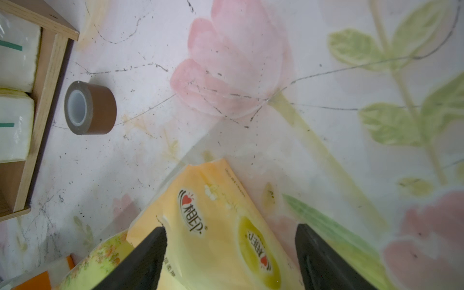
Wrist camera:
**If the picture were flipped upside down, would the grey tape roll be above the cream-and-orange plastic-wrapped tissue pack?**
No

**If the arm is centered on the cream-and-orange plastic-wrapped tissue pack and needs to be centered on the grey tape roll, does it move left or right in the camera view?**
Left

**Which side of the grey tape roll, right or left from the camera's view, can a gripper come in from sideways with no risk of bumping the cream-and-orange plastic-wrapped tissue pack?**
Left

